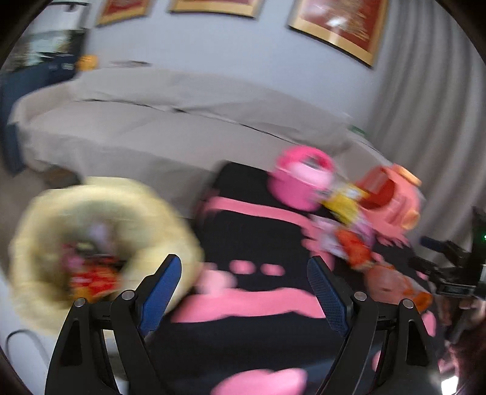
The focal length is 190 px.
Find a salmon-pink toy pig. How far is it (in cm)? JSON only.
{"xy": [392, 200], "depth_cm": 32.0}
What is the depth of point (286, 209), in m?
0.354
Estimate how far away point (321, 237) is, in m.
0.312
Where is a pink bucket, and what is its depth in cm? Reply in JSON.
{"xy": [301, 182], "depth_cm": 32.2}
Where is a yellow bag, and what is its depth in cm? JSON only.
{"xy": [345, 205], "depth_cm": 34.8}
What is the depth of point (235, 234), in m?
0.272
